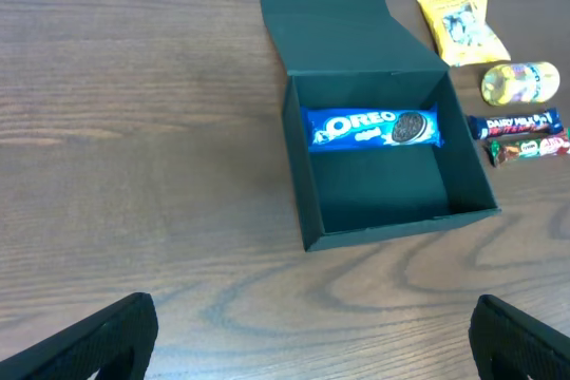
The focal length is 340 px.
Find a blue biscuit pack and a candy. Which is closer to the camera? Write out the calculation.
Blue biscuit pack: pixel (344, 128), depth ≈ 40.4 cm
Candy: pixel (555, 146), depth ≈ 47.4 cm
Compare the depths: 40.4 < 47.4
Closer to the camera: blue biscuit pack
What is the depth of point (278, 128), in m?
0.433
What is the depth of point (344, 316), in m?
0.371
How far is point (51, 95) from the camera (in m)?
0.396
